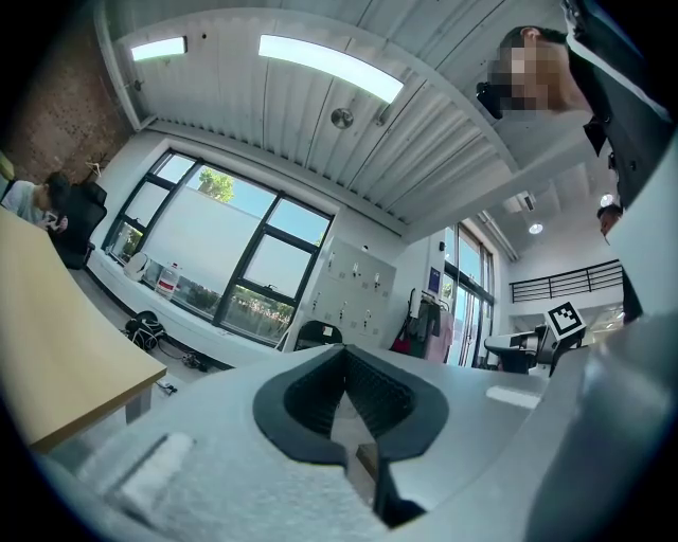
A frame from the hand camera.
Which is closer to the camera if you compare the folding chair at pixel (317, 335) and the spot at pixel (453, 183)? the folding chair at pixel (317, 335)
How far does the spot at pixel (430, 216) lie from the point of view of this shot? about 2.15 meters
Which is the more faraway one, the spot at pixel (238, 337) or the spot at pixel (275, 186)? the spot at pixel (275, 186)
Say the depth of the spot at pixel (422, 274). about 2.72 meters
Tell me how far into the scene the spot at pixel (287, 144) sits, measured from the camera. about 1.84 meters
what is distance between the folding chair at pixel (317, 335) and the spot at pixel (453, 183) about 2.35 meters
